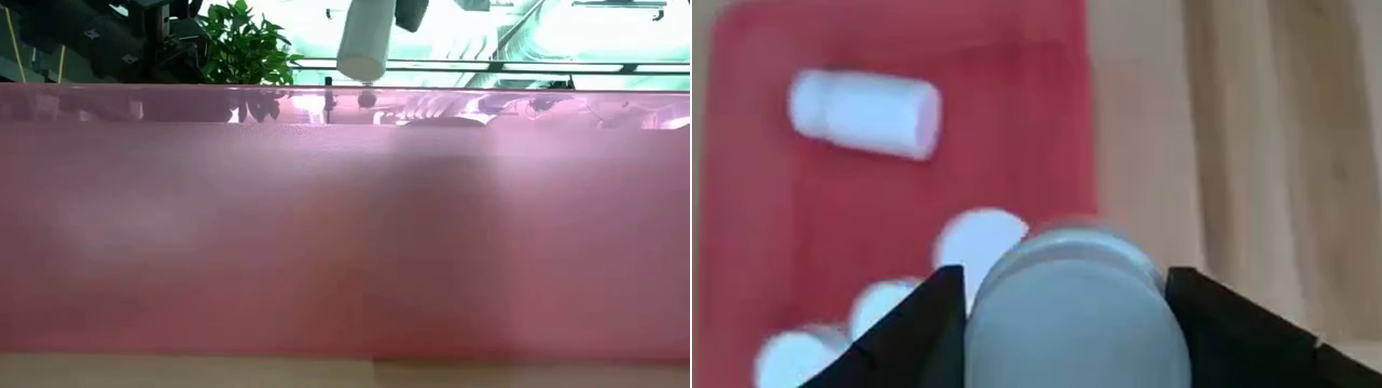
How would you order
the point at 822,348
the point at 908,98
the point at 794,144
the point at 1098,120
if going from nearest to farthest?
the point at 822,348 → the point at 908,98 → the point at 1098,120 → the point at 794,144

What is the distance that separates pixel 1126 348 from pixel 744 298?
28.9 centimetres

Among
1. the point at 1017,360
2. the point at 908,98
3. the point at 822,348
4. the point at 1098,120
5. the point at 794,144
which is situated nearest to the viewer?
the point at 1017,360

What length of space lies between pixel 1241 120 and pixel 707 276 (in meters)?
0.279

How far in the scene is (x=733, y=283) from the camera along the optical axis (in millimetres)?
316

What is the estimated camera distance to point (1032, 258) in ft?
0.313

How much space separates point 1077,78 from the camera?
339 millimetres

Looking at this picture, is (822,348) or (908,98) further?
(908,98)

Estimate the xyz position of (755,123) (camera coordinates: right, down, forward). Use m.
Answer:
(-0.153, -0.039, 0.331)

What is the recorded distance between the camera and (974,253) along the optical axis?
261 mm

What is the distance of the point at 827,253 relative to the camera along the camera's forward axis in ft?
1.128

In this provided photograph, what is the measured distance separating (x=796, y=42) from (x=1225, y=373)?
307 mm

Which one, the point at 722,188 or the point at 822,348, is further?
the point at 722,188

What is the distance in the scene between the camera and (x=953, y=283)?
0.097 m

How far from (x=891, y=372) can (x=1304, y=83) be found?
12.05 inches

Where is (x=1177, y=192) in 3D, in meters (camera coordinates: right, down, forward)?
(0.073, -0.001, 0.322)

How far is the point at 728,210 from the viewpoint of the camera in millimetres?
313

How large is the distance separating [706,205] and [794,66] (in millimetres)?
87

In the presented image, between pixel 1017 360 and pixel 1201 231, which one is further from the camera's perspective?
pixel 1201 231

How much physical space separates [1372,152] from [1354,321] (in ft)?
0.276

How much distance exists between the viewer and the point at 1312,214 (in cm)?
31.1

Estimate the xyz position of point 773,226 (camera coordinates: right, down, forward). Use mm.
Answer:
(-150, 18, 347)

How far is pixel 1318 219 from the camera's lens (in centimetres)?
31.1
